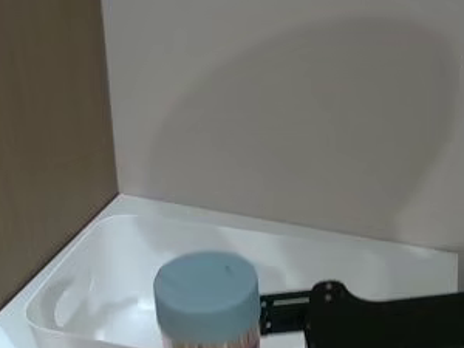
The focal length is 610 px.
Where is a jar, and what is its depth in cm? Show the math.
Position in the image: (206, 293)
Edge pixels: (164, 340), (259, 340)
Span in pixels = 259 - 164 = 95 px
Actual span ≈ 4.6 cm
Depth = focal length * actual span / span in pixels = 610 * 4.6 / 95 = 29.5 cm
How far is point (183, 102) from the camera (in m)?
0.817
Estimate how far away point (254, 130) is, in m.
0.804
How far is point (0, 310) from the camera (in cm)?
70.5
